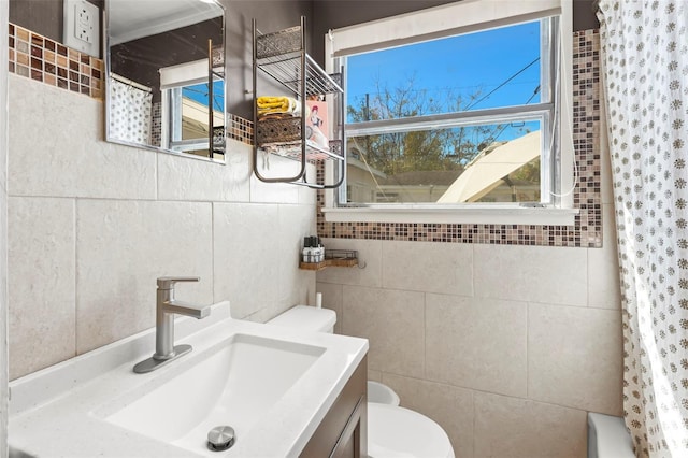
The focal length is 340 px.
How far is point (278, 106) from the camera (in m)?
1.313
